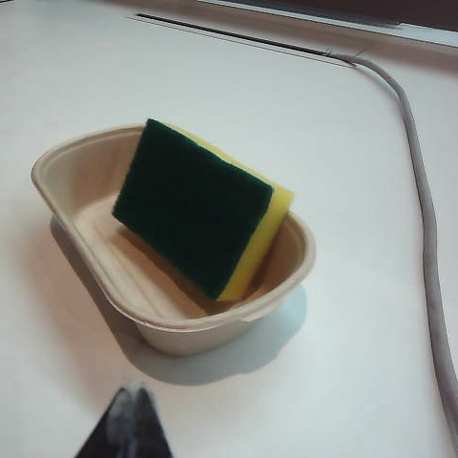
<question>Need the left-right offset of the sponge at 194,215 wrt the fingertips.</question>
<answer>Right: 2.3 cm</answer>
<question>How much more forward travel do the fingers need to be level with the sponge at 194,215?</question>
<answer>Approximately 14.1 cm</answer>
